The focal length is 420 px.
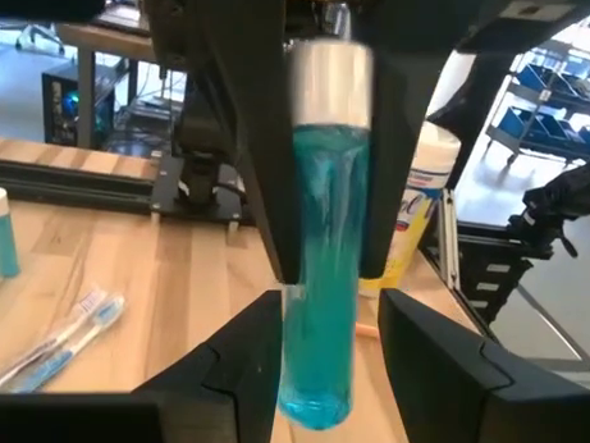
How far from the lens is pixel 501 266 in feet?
2.41

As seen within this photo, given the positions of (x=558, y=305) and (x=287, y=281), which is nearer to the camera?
(x=287, y=281)

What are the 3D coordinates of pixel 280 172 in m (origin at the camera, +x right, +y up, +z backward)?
(-0.003, 0.012, -0.098)

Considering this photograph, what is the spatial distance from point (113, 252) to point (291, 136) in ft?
1.48

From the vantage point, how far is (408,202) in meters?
0.46

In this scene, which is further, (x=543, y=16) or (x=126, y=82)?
(x=126, y=82)

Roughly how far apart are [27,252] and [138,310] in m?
0.15

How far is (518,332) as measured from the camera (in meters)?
2.02

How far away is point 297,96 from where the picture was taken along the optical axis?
101 mm

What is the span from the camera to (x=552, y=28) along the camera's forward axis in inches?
5.48

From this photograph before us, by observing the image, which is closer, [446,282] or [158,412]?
[158,412]

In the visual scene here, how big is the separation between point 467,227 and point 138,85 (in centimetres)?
261.5

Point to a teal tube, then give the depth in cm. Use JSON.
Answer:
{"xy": [320, 315], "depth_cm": 9.6}

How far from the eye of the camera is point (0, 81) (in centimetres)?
321.2

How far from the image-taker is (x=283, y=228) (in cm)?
9.9

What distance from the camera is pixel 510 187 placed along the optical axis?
3922 millimetres

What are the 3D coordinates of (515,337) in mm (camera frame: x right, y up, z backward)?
(1059, -558, -1967)

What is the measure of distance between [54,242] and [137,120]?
227.7cm
